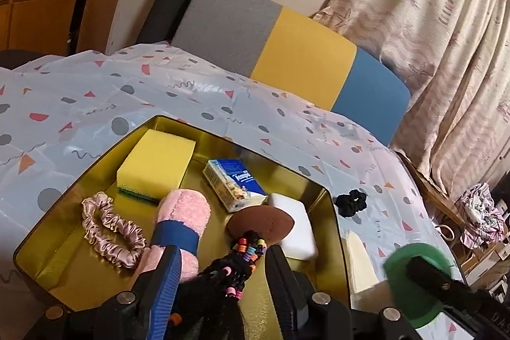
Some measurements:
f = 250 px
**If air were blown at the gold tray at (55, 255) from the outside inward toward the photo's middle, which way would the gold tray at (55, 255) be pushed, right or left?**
Right

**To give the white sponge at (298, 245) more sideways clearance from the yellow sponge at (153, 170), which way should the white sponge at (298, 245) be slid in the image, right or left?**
Right

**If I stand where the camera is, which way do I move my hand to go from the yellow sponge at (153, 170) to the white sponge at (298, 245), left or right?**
Right

